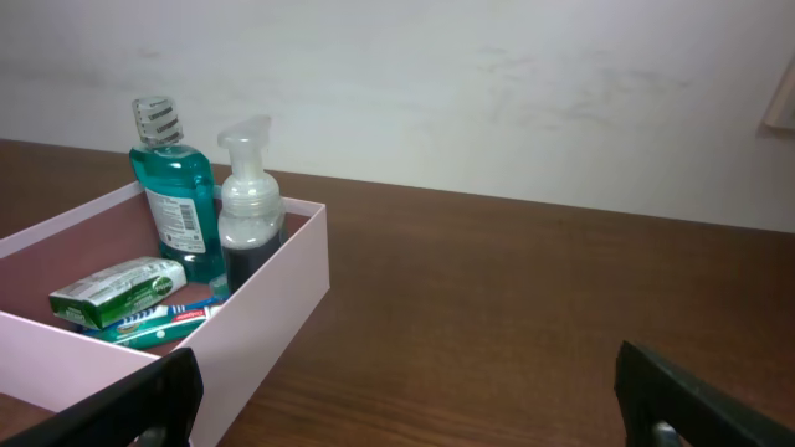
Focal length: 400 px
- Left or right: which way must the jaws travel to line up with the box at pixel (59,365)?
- Left!
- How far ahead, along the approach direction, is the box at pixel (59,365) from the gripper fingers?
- The box at pixel (59,365): 10.2 cm.
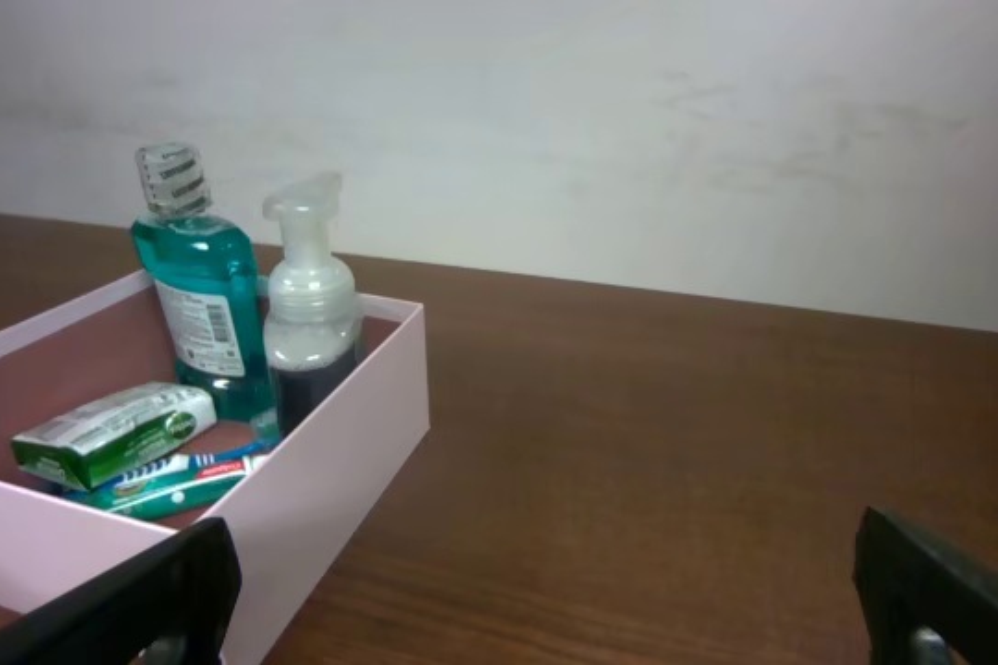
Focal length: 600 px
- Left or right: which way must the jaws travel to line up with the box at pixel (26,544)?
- Left!
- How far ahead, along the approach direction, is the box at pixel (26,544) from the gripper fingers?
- The box at pixel (26,544): 10.2 cm.
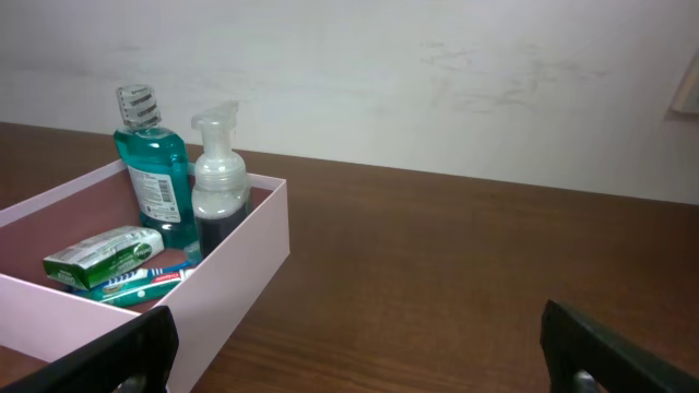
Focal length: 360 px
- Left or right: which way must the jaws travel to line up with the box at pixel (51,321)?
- Left!
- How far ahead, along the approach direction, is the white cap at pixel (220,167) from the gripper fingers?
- The white cap at pixel (220,167): 20.6 cm.
